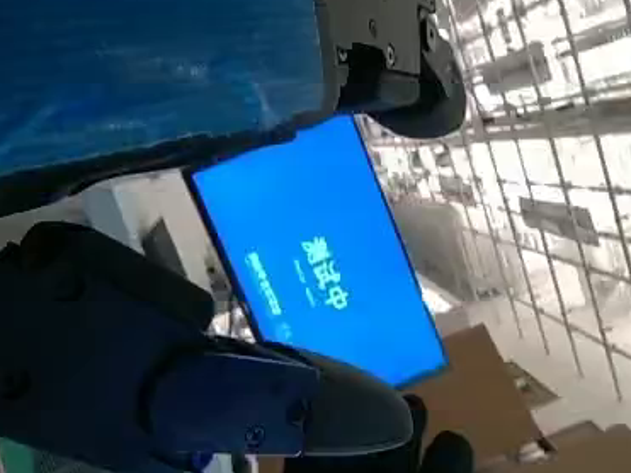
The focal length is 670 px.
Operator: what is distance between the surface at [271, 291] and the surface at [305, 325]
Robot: ~0.10 m
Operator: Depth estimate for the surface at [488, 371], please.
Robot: ~3.77 m
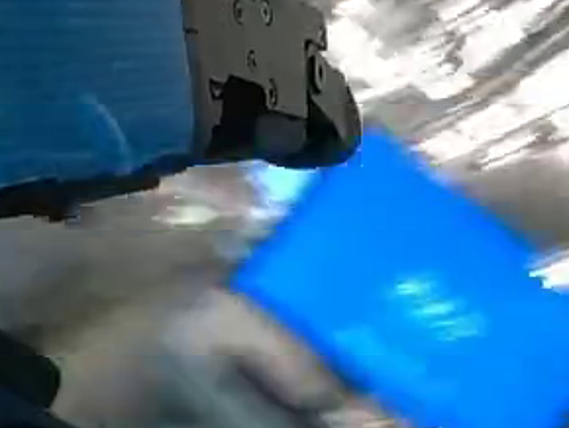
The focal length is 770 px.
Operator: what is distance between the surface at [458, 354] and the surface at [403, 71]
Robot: ~3.99 m
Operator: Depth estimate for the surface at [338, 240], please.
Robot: ~1.26 m
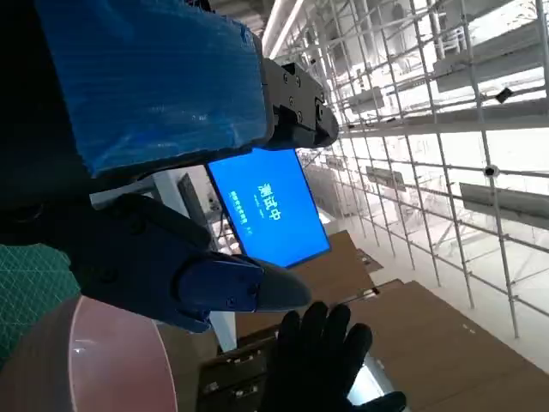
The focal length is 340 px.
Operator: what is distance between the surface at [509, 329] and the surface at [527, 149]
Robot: ~1.45 m
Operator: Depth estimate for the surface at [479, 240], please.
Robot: ~3.31 m
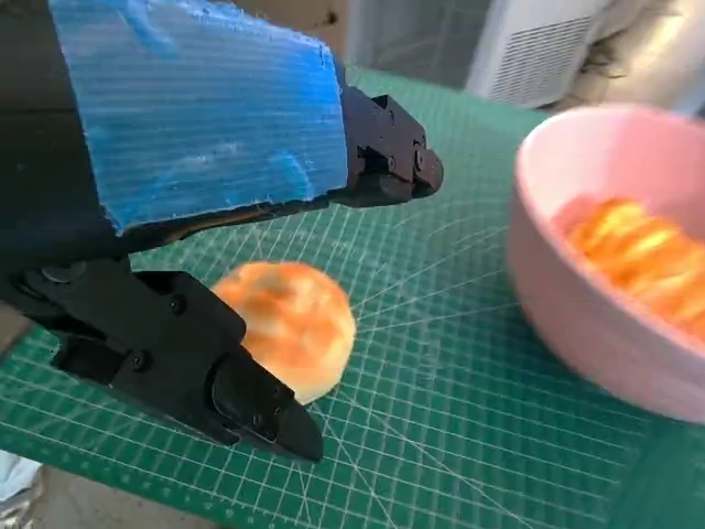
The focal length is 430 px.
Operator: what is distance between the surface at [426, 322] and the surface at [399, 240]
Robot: ~0.07 m
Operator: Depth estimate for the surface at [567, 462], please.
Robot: ~0.21 m
